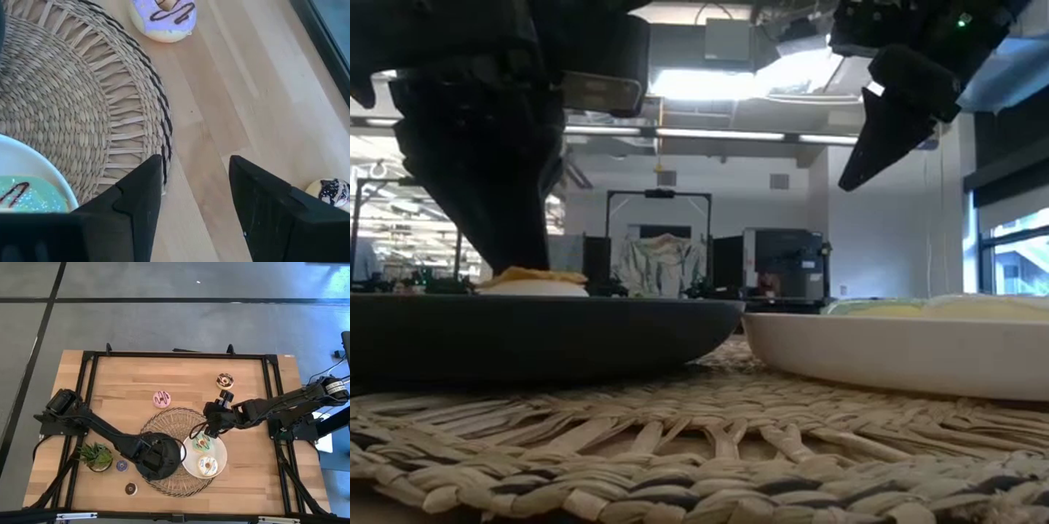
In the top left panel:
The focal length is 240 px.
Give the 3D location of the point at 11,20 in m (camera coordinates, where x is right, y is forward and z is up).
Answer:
(-0.167, 0.240, 0.114)

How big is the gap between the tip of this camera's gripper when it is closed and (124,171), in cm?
13.7

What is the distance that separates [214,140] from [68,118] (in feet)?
0.516

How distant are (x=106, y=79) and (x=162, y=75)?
65mm

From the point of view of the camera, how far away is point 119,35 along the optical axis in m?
0.272

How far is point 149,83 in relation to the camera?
0.266 metres

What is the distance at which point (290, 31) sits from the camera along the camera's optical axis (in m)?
0.369

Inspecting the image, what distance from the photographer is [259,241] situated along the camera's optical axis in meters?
0.077

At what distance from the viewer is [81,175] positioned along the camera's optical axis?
0.217 m

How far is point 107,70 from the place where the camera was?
0.255 m

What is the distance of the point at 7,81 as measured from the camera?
22.1 centimetres

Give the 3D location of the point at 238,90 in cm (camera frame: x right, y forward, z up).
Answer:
(8.2, 30.5, 5.2)

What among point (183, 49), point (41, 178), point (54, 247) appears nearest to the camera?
point (54, 247)

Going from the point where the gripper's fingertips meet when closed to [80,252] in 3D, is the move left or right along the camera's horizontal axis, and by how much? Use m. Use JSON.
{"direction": "left", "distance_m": 0.025}

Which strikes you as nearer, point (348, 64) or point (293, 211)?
point (293, 211)

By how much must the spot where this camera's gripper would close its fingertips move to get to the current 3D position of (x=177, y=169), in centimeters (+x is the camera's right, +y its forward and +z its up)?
(-0.8, 14.1, -2.3)

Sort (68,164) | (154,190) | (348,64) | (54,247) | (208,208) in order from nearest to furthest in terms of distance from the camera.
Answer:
(54,247)
(154,190)
(68,164)
(208,208)
(348,64)

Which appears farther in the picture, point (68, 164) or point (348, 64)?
point (348, 64)

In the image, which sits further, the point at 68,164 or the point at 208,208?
the point at 208,208

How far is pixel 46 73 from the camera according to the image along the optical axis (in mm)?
234

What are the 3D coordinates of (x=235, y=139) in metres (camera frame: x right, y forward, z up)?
(0.071, 0.283, -0.010)

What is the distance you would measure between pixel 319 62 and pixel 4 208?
1.424 feet

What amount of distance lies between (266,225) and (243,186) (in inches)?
0.73

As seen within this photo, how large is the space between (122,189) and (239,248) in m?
0.221

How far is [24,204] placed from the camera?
0.168 meters

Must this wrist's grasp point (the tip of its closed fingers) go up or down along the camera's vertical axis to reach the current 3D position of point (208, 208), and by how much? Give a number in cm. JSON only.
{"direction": "down", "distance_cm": 6.3}

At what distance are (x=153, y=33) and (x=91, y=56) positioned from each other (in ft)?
0.245
